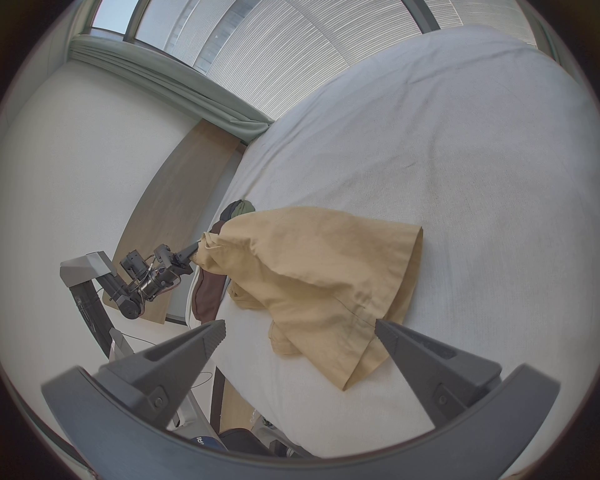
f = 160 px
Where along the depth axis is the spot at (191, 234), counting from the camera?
About 898 millimeters
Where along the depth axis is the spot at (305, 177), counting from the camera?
About 401 millimeters
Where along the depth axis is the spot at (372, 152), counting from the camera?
About 272 millimeters
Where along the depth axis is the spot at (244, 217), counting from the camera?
About 289 millimeters
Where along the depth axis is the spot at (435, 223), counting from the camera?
About 158 millimeters
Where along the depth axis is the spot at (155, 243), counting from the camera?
About 740 millimeters
